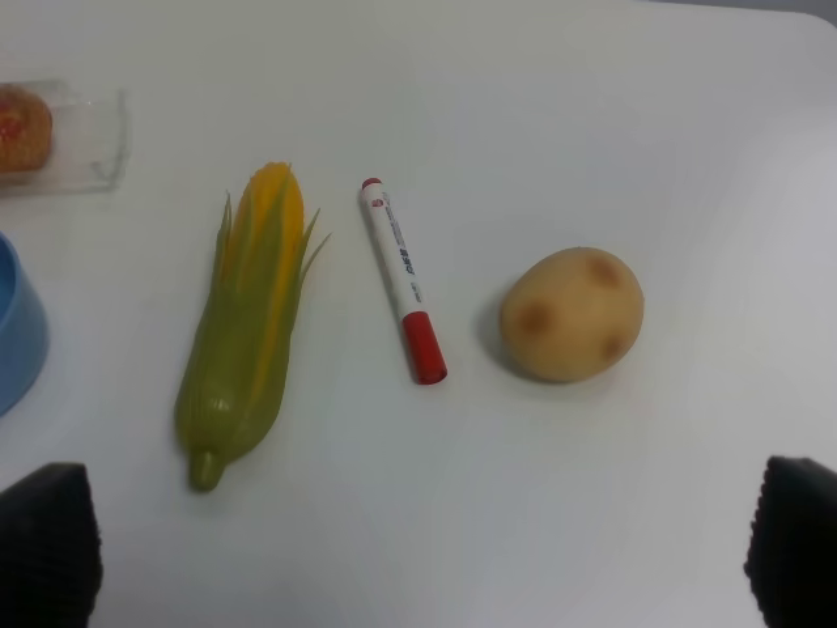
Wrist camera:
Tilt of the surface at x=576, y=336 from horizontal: 52°
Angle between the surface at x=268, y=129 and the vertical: 90°
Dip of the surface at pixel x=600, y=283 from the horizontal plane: 10°
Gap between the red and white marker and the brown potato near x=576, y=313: 3.1 centimeters
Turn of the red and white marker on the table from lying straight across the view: 76°
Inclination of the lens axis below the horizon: 55°
